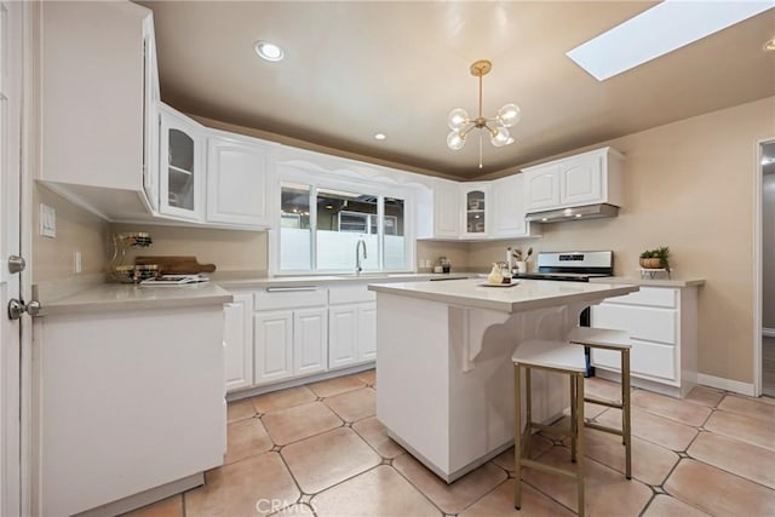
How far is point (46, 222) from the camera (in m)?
1.293
